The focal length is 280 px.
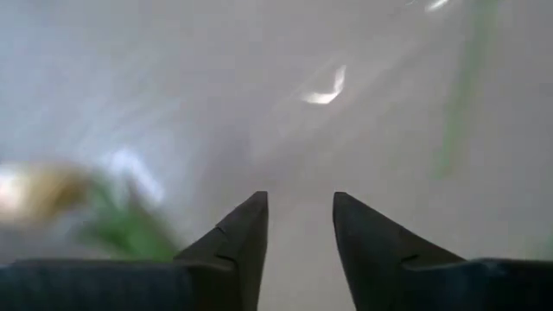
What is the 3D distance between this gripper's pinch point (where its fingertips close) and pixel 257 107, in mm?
120

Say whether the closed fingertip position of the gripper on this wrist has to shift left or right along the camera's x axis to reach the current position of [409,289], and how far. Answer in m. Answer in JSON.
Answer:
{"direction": "right", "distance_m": 0.017}

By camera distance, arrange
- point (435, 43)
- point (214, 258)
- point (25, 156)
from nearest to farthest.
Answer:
1. point (214, 258)
2. point (25, 156)
3. point (435, 43)

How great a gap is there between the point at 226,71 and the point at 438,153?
18.9 cm

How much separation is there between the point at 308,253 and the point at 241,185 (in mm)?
77

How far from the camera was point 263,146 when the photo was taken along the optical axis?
0.701ft

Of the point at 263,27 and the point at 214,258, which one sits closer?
the point at 214,258

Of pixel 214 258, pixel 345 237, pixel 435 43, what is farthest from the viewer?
pixel 435 43

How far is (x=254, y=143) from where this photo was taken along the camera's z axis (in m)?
0.212

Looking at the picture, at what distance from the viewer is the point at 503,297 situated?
0.037 m

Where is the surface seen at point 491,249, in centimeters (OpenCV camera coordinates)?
(19.4, 8.3, 25.2)

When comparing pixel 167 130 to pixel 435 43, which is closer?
pixel 167 130

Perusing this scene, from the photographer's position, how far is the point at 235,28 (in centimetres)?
20.7

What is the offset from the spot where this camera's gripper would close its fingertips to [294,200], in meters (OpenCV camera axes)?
(0.002, 0.015, 0.110)

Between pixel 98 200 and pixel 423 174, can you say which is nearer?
pixel 98 200

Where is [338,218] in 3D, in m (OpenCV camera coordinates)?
(0.021, 0.021, 0.097)

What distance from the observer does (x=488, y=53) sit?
24.6cm

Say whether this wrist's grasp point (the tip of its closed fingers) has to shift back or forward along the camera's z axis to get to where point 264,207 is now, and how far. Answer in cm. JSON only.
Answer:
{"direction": "back", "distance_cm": 1.9}

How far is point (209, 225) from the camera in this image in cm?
20.9

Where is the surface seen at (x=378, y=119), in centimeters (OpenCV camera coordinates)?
(8.2, -3.1, 22.9)

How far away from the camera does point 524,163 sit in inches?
10.07

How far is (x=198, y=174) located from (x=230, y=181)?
0.024 m

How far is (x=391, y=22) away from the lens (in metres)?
0.228

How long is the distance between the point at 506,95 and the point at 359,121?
146 mm

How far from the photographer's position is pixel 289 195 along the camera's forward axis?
0.717 ft

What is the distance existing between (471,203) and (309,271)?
157 mm

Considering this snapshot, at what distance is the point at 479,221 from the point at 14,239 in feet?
1.198
